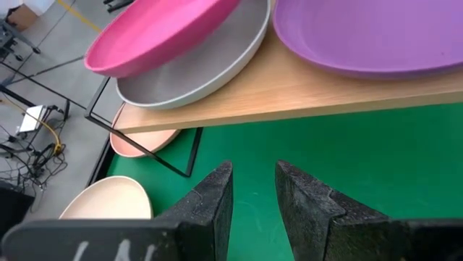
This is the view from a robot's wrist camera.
Operator: For alignment with the grey-white plate located at column 195, row 76, what lateral step should the arm take? Reply in plain English.
Robot: For the fingers to line up with the grey-white plate located at column 195, row 76, the hand should shift 5.3cm left.
Operator: What depth does the camera see the grey-white plate located at column 195, row 76 at? Reply in plain English.
Robot: The grey-white plate located at column 195, row 76 has a depth from the camera of 26.0cm.
